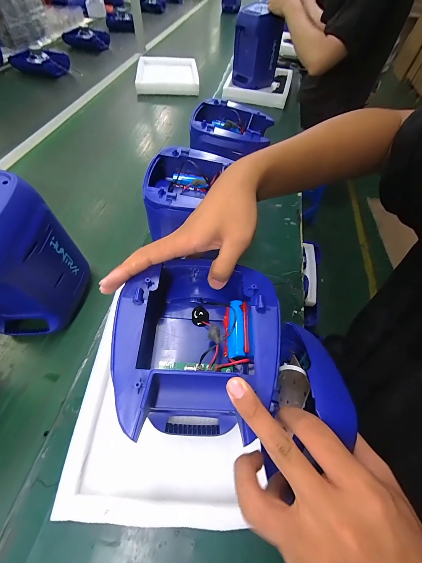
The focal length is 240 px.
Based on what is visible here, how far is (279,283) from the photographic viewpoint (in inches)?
21.22

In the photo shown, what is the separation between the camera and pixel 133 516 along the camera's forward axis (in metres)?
0.287

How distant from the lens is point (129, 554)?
0.990 ft

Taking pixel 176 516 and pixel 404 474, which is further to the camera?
pixel 176 516

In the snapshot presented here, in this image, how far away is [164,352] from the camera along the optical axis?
0.869 ft

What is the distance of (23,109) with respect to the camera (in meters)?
1.205

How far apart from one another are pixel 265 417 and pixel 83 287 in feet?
1.499

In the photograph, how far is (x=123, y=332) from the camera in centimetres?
22.9

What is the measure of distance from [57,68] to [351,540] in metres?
1.834

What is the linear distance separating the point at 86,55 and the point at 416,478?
7.690 feet

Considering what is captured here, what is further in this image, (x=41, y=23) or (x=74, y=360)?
(x=41, y=23)

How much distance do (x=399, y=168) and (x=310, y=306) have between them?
85.3cm

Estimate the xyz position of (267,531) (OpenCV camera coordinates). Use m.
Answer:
(0.036, 0.157, 0.148)

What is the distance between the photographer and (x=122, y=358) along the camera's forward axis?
8.49 inches

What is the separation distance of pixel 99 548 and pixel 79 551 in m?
0.023

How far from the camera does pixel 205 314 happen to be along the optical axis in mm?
291

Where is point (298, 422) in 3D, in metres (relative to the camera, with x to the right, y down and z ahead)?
(0.066, 0.107, 0.178)

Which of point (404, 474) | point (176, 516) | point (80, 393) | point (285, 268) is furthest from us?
point (285, 268)

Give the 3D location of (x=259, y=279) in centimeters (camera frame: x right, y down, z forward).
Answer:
(5.4, -0.2, 26.0)

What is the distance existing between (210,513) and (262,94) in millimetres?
1358

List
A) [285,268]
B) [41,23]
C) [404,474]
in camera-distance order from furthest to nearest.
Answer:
[41,23], [285,268], [404,474]

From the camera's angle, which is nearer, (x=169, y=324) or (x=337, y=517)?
(x=337, y=517)

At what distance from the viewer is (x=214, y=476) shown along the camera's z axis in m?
0.337
